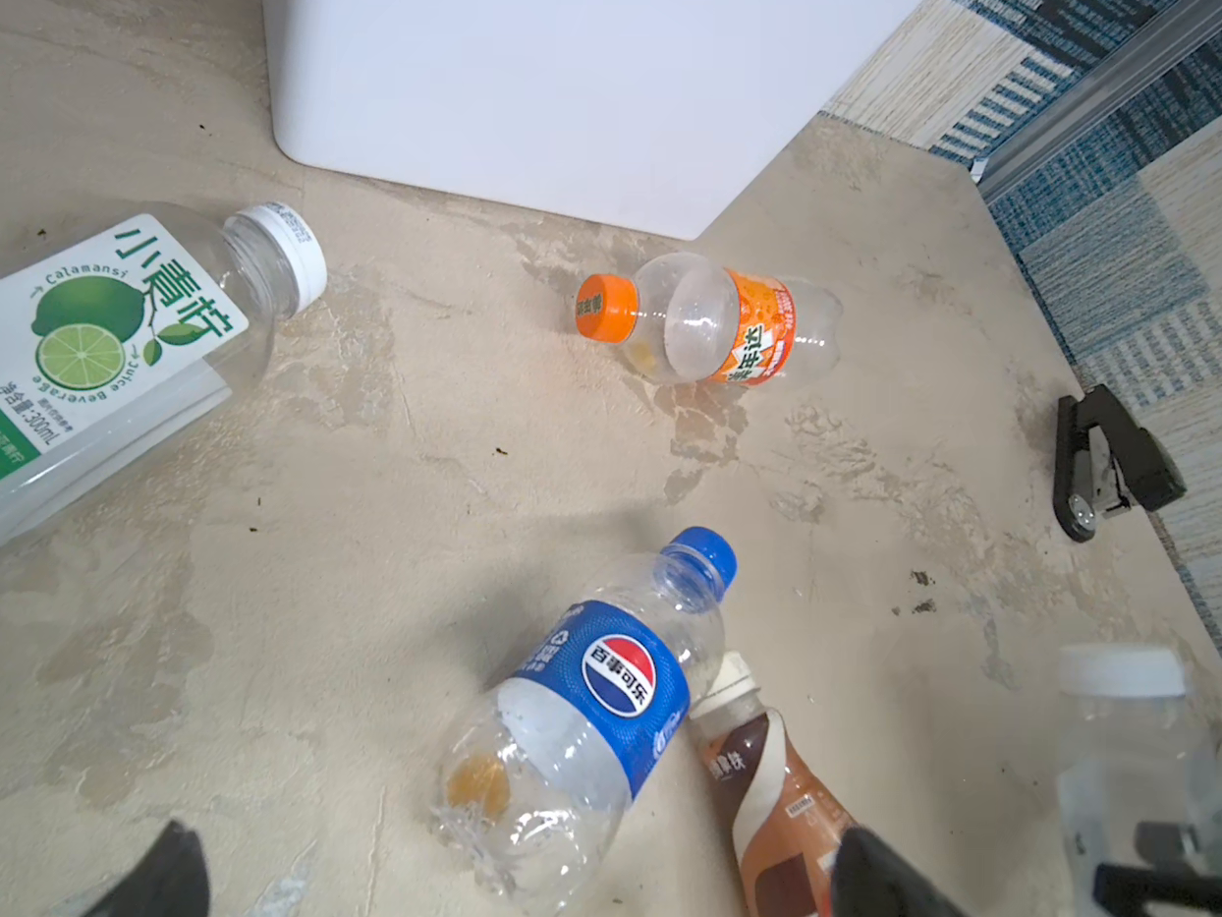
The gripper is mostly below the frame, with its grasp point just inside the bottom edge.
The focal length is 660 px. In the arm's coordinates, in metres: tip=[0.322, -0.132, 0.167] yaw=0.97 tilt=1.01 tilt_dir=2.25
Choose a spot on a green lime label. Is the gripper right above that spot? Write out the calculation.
Green lime label: at (28, 359)
Going straight down, the gripper lands at: (317, 858)
Error right in the picture: about -0.108 m
Error up in the picture: about 0.125 m
Picture right, in the arm's axes = (cos(yaw), sin(yaw)) = (cos(0.97), sin(0.97)) = (0.565, 0.825)
Picture up, in the arm's axes = (-sin(yaw), cos(yaw)) = (-0.825, 0.565)
Move = error right * picture right + error up * picture up = -0.108 * (0.565, 0.825) + 0.125 * (-0.825, 0.565) = (-0.164, -0.018) m
Goal = tip + move = (0.322, -0.132) + (-0.164, -0.018) = (0.158, -0.150) m
Length of the move = sqrt((-0.164)^2 + (-0.018)^2) = 0.165 m
Lined up (within 0.02 m)? 0.165 >= 0.02, so no
